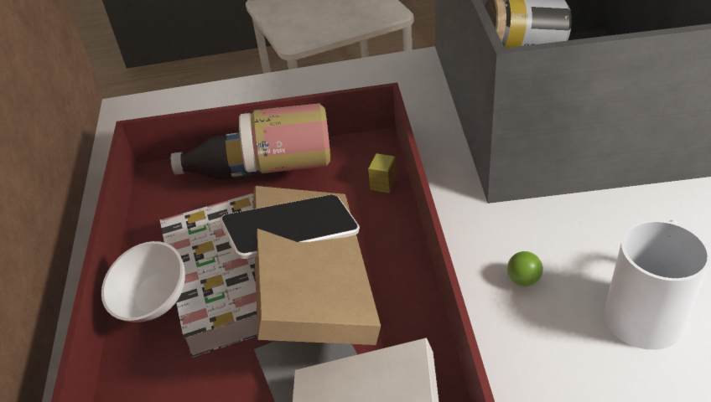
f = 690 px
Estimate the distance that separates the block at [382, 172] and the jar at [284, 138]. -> 138 millimetres
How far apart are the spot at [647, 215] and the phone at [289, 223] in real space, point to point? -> 441 millimetres
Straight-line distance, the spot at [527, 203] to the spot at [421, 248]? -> 159 millimetres
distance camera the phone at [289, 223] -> 795 millimetres
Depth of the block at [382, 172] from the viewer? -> 901 millimetres
